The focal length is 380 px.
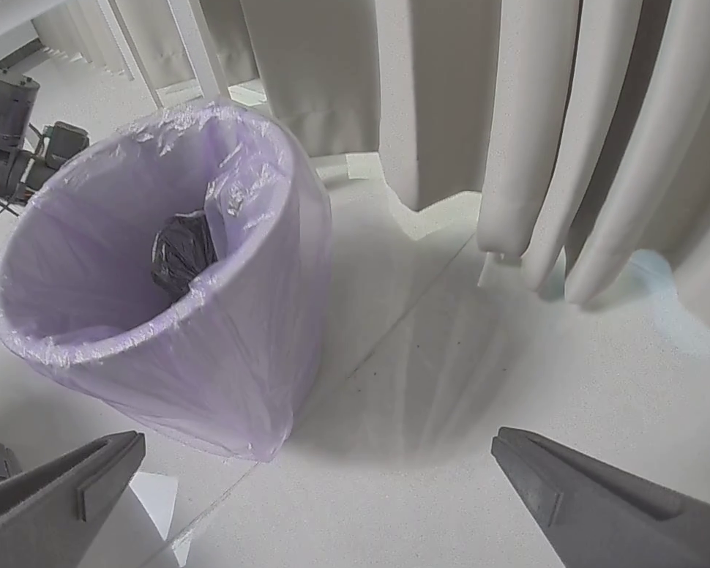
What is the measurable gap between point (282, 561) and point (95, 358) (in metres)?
0.258

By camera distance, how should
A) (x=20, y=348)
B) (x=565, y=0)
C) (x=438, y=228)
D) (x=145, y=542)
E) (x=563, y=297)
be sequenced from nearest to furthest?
1. (x=20, y=348)
2. (x=565, y=0)
3. (x=145, y=542)
4. (x=563, y=297)
5. (x=438, y=228)

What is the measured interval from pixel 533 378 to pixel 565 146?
0.730ft

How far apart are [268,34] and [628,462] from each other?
0.615 meters

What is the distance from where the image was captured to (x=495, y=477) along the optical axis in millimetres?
318

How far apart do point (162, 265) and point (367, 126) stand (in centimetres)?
36.1

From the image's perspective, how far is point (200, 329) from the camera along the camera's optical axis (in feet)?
0.551

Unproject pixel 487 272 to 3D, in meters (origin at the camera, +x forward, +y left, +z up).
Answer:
(0.442, -0.157, 0.012)

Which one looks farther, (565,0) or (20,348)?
(565,0)

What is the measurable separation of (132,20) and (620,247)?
1.054m

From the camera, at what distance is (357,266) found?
46.7 centimetres

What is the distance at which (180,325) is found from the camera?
159 mm

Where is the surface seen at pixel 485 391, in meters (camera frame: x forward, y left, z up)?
(0.363, -0.129, -0.106)

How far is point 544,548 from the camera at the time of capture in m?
0.276

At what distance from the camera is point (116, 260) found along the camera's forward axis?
0.972ft

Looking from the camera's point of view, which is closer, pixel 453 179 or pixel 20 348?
pixel 20 348

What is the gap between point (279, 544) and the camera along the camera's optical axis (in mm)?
298

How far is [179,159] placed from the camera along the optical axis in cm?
28.2

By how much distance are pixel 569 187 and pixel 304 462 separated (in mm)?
332

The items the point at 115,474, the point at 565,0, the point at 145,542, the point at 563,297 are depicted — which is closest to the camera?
the point at 115,474

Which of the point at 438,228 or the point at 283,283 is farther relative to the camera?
the point at 438,228

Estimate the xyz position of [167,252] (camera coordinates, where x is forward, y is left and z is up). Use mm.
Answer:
(306, 163, 26)

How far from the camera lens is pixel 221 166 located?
275 mm
